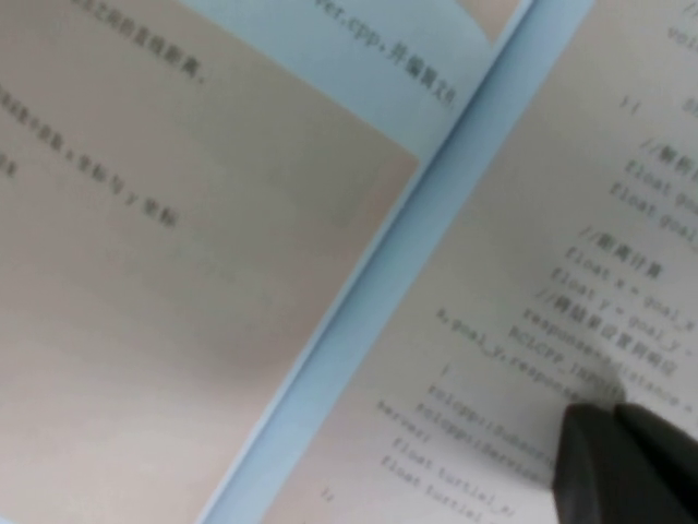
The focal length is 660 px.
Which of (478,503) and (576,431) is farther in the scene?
(478,503)

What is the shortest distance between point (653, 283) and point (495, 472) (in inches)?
1.83

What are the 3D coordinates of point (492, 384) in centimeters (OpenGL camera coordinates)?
(2.8, -2.1, -12.9)

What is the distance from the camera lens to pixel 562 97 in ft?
0.415

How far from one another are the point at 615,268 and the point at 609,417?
3.1 cm

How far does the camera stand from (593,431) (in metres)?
0.103

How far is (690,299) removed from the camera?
122 mm

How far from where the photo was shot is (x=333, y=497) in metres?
0.136

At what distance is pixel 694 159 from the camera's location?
122 mm

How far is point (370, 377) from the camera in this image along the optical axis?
0.134 metres

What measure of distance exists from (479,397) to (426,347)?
0.014 meters

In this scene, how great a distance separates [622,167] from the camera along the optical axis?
0.124m

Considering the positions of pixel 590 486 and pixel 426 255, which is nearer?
pixel 590 486

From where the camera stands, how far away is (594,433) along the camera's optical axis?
103 millimetres

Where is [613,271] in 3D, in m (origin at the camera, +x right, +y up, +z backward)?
(0.050, 0.001, -0.125)

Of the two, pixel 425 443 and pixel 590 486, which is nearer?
pixel 590 486

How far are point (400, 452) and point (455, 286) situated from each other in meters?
0.035

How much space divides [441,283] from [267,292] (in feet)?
0.117

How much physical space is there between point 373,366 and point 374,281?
0.057 feet

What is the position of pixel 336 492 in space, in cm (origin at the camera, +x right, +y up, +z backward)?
(-0.2, -4.4, -13.6)

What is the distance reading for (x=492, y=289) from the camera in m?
0.129
